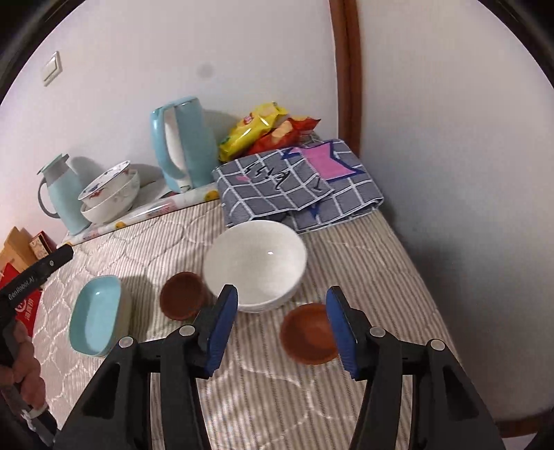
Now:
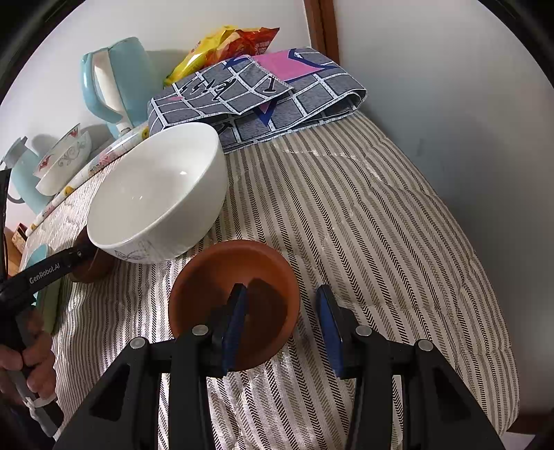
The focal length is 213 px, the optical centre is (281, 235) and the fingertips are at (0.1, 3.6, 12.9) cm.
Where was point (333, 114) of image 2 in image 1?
[359, 213]
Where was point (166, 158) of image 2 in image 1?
[260, 241]
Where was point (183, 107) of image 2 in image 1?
[255, 193]
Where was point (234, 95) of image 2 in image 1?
[291, 187]
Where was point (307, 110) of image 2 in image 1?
[343, 210]
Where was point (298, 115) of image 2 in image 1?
[337, 213]
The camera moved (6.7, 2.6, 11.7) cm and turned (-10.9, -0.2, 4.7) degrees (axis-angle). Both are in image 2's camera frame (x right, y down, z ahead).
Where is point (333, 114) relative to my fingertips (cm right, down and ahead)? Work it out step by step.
Same point in image 1: (359, 213)
Lens distortion: too large to triangulate
Depth by eye ≈ 20.9 cm
Right of the camera ≈ 6.0 cm
Down from the camera ≈ -13.9 cm
From the fingertips = (right, down, depth) − fingertips = (6.0, -13.9, 20.9) − (0.1, 3.6, 12.9) = (5.9, -17.5, 8.0) cm
Between the fingers? no
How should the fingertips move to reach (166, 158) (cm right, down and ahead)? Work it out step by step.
Same point in image 1: (260, 241)
Lens distortion: too large to triangulate
Depth by eye ≈ 16.3 cm
Right of the camera ≈ -10.4 cm
Down from the camera ≈ -7.0 cm
From the fingertips = (right, down, depth) − fingertips = (-10.4, -7.0, 16.3) − (0.1, 3.6, 12.9) = (-10.5, -10.6, 3.4) cm
Between the fingers? no
